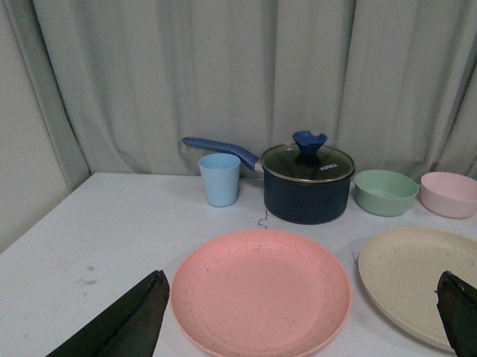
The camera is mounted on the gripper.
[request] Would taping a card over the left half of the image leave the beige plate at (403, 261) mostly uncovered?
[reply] yes
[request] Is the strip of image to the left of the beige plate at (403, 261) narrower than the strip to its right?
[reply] no
